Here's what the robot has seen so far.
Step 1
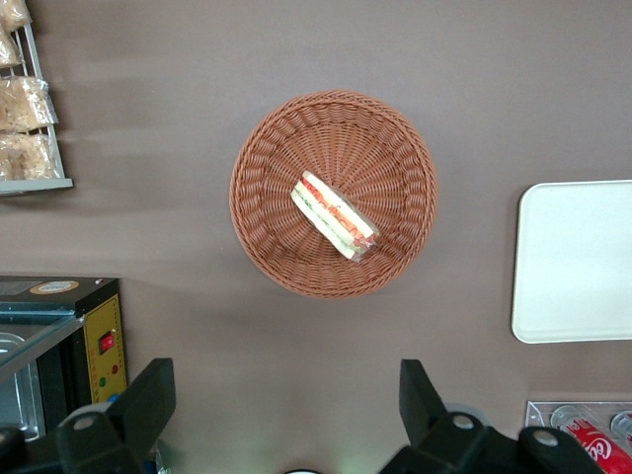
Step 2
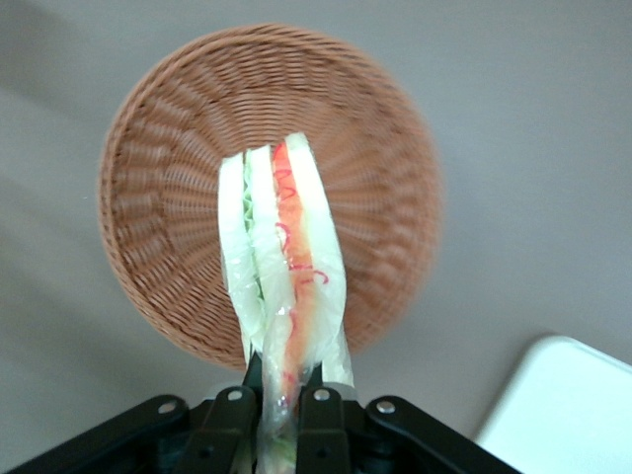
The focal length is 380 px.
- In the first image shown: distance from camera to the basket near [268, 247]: 22.9 inches.
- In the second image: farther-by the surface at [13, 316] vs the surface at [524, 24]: 2.6 inches.
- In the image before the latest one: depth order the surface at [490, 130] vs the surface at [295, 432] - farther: The surface at [295, 432].
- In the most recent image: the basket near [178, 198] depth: 14.6 inches.
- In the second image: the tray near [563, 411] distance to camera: 15.3 inches.
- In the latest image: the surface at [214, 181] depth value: 14.3 inches.
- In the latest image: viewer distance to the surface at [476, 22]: 13.5 inches.
